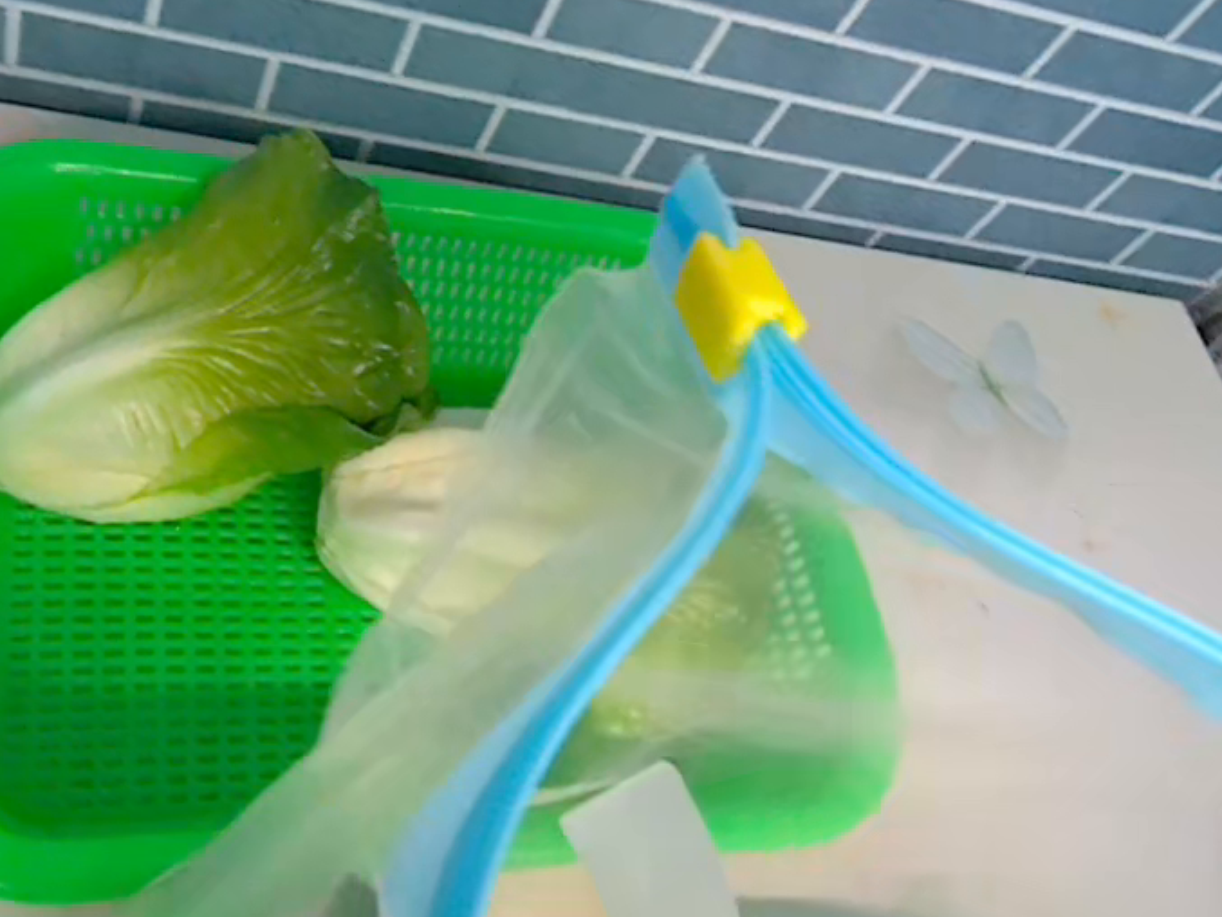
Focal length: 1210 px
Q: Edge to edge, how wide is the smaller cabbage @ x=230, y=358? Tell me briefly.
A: From the image, the width of the smaller cabbage @ x=230, y=358 is estimated at 9.6cm.
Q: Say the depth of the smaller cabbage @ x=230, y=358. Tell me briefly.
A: The camera sees the smaller cabbage @ x=230, y=358 at a depth of 43.5cm.
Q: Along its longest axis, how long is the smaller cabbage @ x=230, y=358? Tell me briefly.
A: A ruler laid along the smaller cabbage @ x=230, y=358 would read about 16.6cm.
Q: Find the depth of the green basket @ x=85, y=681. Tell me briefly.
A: The camera sees the green basket @ x=85, y=681 at a depth of 46.3cm.
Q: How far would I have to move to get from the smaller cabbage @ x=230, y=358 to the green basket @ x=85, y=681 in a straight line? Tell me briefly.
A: Taking depth into account, the smaller cabbage @ x=230, y=358 and the green basket @ x=85, y=681 are 13.2cm apart.
